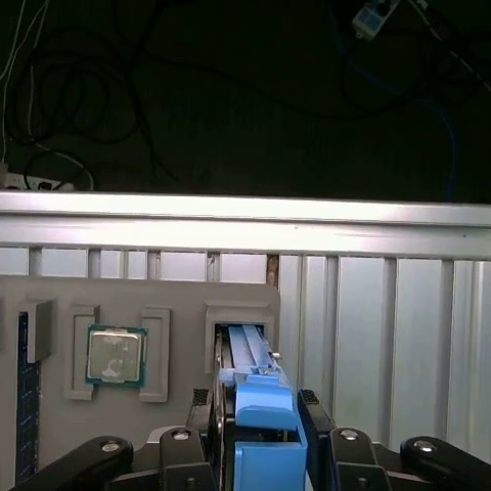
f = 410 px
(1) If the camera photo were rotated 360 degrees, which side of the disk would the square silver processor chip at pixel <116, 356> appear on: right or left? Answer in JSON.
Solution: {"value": "left"}
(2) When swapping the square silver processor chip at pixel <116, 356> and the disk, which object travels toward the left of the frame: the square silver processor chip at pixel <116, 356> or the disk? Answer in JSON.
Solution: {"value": "the disk"}
